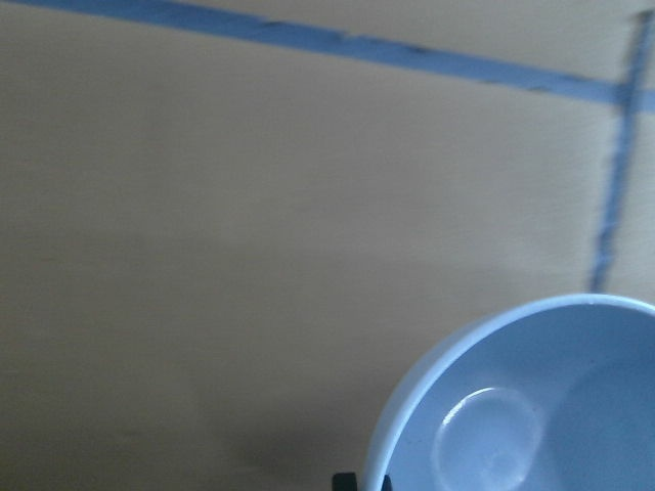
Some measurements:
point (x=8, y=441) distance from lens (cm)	18.1
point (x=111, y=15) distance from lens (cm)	17.8
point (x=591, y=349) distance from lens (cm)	18.9
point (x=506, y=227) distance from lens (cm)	21.3
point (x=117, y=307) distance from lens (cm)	18.5
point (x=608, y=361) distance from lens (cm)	18.9
